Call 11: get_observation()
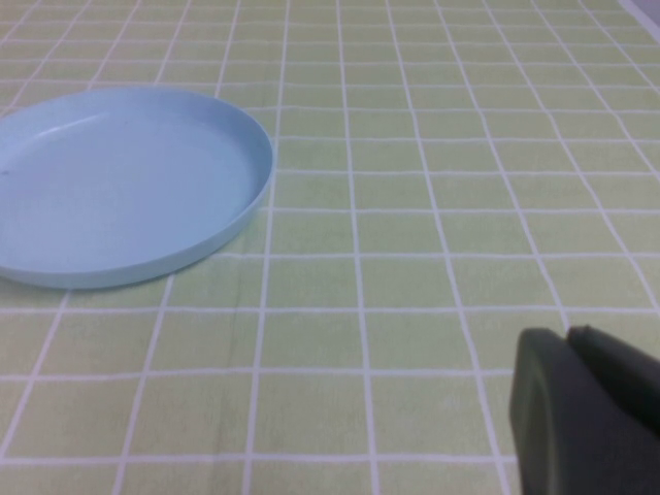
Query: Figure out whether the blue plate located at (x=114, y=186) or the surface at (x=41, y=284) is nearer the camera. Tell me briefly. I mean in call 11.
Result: The surface at (x=41, y=284) is nearer.
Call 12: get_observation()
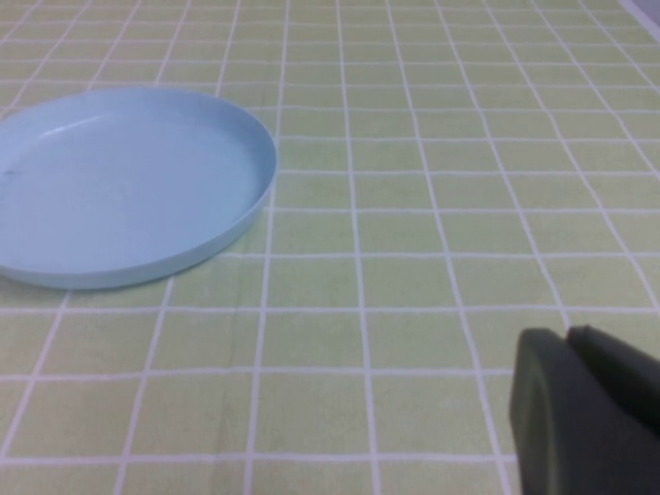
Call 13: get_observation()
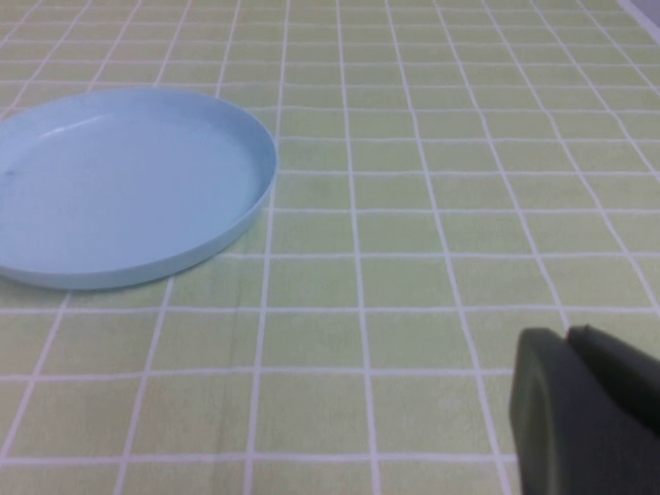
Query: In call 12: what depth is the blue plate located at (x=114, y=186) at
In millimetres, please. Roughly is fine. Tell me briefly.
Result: Close to 402 mm.
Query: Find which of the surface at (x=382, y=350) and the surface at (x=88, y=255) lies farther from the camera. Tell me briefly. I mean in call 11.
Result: The surface at (x=88, y=255) is deeper.
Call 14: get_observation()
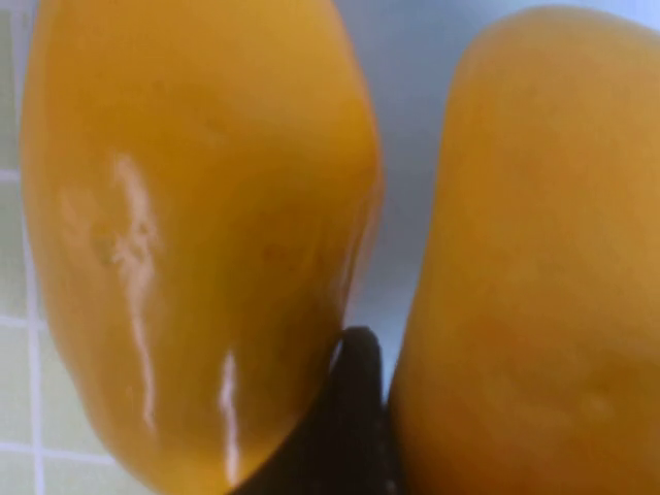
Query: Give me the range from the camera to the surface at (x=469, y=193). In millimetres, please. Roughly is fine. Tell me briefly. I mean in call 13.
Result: 404 mm or so.
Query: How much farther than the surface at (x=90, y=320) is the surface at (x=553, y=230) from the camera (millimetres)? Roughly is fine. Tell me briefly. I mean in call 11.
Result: 61 mm farther.
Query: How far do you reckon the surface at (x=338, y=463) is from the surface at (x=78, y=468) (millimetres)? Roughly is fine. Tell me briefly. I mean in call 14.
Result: Looks like 147 mm.
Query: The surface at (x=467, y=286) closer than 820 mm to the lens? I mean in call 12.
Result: yes
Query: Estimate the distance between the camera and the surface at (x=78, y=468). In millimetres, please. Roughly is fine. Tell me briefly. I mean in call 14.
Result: The camera is 191 mm from the surface at (x=78, y=468).
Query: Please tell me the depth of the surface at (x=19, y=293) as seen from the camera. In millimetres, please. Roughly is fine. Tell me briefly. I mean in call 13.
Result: Around 330 mm.
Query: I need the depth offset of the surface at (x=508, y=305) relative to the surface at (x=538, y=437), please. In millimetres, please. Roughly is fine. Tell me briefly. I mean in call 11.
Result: About 224 mm further away.
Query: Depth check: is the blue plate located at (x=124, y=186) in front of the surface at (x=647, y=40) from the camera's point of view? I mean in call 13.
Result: yes
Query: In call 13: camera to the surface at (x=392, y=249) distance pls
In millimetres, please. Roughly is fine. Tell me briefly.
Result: The camera is 362 mm from the surface at (x=392, y=249).
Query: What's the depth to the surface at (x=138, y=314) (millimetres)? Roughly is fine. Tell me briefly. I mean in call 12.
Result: Approximately 320 mm.
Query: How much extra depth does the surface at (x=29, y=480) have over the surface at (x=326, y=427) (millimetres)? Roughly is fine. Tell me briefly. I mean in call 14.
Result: Around 112 mm, I think.
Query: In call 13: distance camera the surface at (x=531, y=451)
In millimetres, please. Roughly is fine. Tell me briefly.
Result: 109 mm from the camera.
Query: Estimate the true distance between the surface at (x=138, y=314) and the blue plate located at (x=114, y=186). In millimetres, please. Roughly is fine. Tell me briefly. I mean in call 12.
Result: My estimate is 118 mm.
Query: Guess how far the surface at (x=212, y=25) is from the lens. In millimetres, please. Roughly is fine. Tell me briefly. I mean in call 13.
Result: 600 mm.
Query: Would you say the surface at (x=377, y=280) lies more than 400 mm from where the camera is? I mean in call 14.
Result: no
